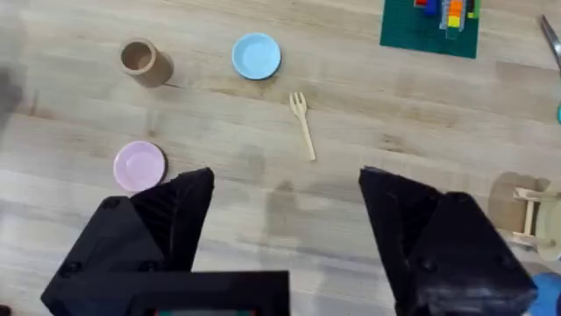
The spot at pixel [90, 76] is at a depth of 52.7 cm.
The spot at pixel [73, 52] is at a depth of 53.3 cm.
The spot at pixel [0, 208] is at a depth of 49.9 cm.
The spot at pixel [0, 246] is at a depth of 49.1 cm.
